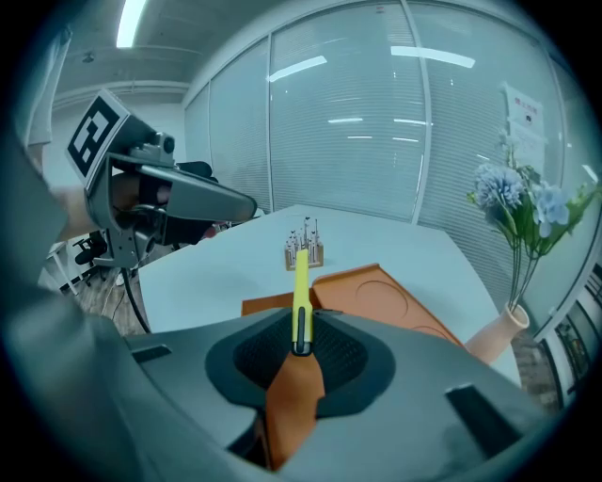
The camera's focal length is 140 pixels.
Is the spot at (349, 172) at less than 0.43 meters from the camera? no
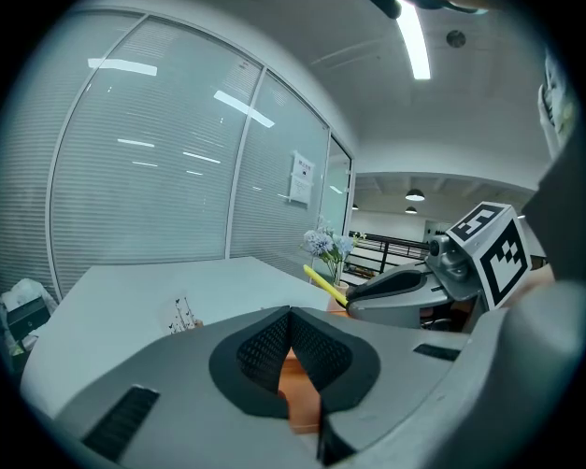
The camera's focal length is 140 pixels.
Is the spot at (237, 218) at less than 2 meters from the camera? yes
